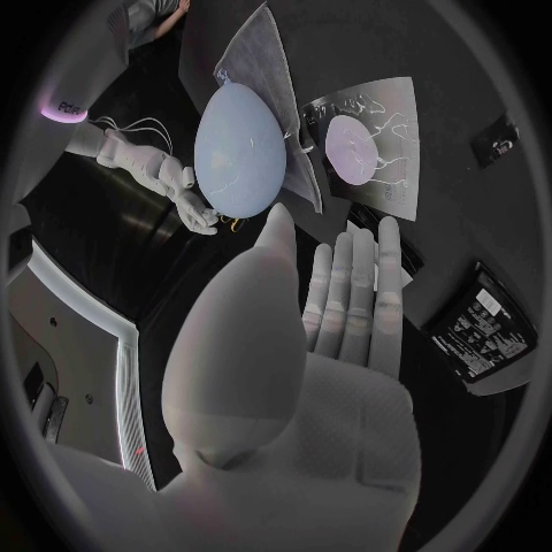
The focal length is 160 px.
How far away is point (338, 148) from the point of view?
0.189 m

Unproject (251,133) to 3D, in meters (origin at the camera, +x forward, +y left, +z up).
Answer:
(0.196, 0.039, 0.172)

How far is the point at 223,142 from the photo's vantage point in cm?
19.2

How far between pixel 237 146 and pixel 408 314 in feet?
1.365

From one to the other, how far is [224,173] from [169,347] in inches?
49.76

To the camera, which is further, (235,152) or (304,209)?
(304,209)

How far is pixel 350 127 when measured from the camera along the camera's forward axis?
15.1 centimetres

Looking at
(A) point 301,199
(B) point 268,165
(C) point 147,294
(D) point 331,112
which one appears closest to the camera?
(D) point 331,112

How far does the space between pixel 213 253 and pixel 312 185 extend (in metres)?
1.102

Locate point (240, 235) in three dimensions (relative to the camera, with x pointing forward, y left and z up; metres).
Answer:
(1.180, 0.281, 0.257)

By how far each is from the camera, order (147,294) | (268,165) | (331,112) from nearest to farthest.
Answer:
(331,112)
(268,165)
(147,294)

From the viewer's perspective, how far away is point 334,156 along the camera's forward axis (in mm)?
206

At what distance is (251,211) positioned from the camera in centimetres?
27.8

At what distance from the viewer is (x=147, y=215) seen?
1023 millimetres

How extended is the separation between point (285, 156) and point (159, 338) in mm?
1500

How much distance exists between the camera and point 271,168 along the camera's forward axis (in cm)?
23.7

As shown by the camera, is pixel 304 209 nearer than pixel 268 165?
No

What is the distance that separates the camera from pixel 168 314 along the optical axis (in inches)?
46.49

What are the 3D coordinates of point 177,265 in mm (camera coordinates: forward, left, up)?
(1398, 1012, 91)

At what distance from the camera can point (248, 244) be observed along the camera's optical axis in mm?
1100

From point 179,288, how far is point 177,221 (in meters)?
0.495

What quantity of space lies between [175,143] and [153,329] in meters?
1.317

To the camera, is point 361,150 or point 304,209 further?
point 304,209
